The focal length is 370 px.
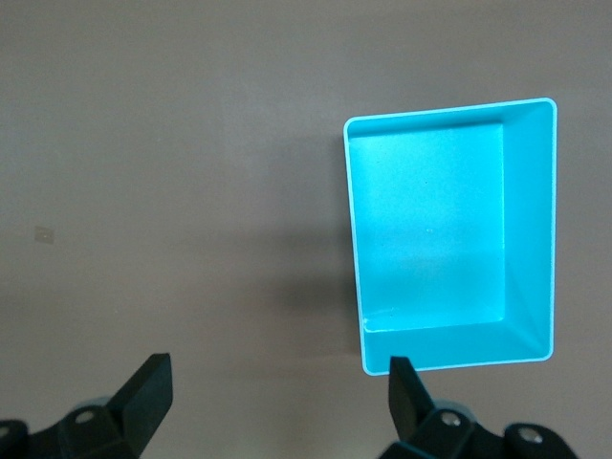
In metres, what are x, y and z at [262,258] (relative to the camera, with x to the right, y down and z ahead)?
(-0.068, 0.041, 0.548)

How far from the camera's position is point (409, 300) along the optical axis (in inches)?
21.85

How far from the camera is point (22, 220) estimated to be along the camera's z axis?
21.46 inches

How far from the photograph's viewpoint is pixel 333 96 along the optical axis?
509mm

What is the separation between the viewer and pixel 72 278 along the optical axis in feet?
1.834

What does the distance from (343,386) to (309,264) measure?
0.206 meters

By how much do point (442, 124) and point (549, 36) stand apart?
184mm

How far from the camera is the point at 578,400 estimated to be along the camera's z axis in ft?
1.895

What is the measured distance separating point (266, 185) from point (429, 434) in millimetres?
458

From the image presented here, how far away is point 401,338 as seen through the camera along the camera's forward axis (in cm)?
54.4

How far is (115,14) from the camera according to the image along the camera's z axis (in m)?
0.496

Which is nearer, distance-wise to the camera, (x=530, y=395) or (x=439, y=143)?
(x=439, y=143)

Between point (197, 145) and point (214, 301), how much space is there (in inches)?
9.11

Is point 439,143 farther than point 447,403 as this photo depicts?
No

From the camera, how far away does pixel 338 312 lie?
0.560m

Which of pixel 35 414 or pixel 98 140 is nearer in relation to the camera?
pixel 98 140

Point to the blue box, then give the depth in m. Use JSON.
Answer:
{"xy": [528, 240], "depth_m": 0.481}

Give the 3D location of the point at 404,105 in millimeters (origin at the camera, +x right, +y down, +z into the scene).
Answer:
(132, -173, 509)
